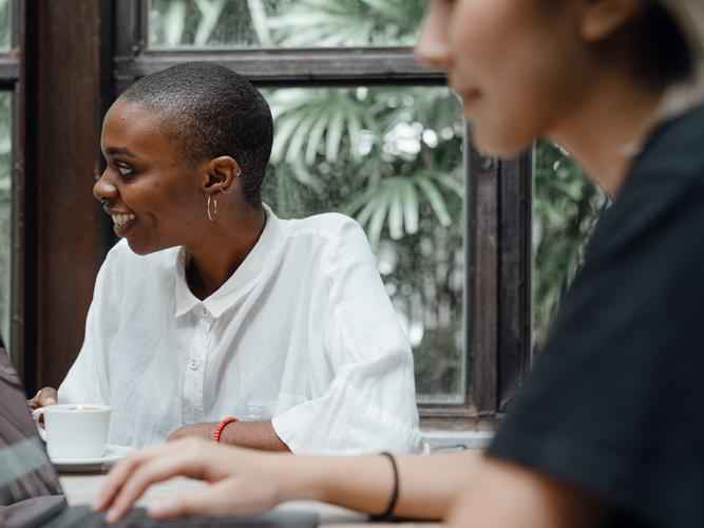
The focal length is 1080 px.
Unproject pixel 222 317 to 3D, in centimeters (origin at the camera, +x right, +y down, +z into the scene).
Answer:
(-20, 8, 166)

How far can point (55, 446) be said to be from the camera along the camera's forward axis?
1228 mm

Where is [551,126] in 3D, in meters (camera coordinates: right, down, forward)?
(0.12, -0.08, 0.65)

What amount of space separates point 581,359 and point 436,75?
1734mm

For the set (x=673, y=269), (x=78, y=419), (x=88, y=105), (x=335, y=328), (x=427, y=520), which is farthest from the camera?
(x=88, y=105)

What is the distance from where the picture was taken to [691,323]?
0.49 meters

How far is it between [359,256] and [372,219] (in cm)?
61

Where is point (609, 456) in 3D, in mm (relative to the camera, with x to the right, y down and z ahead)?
(118, 88, 496)

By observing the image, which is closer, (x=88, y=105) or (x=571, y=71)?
(x=571, y=71)

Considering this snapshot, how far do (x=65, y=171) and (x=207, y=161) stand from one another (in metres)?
0.65

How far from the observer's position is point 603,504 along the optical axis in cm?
52

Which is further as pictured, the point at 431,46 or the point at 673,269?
the point at 431,46

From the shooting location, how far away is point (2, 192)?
2.28 meters

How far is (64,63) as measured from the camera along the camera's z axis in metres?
2.20

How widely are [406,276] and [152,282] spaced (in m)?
0.66

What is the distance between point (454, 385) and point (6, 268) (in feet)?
3.21

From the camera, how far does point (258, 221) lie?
1742 mm

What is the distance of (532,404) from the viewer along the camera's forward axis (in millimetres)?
528

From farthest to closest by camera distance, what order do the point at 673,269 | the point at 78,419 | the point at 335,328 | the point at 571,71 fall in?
the point at 335,328 → the point at 78,419 → the point at 571,71 → the point at 673,269

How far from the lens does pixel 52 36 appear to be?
2.21 metres

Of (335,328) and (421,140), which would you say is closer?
(335,328)

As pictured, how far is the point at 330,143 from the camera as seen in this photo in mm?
2240

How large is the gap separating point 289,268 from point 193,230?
0.53 ft
